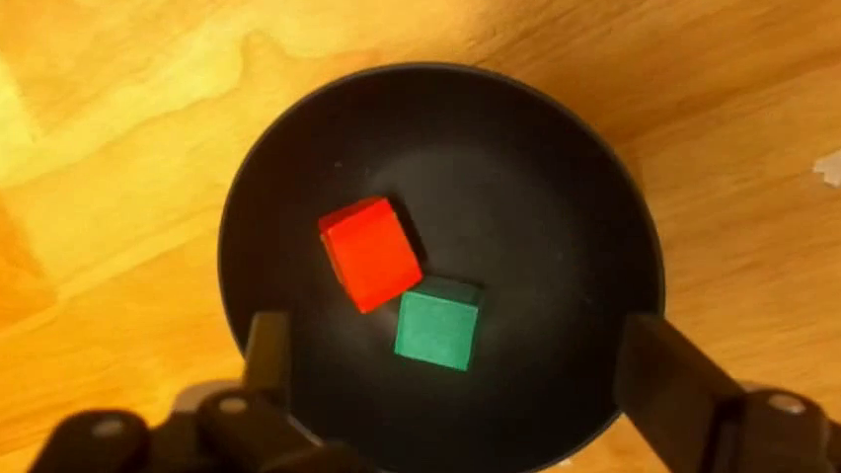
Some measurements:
**Planning a pinch grasp on the green block at pixel column 438, row 314: how wide is it?**
3.5 cm

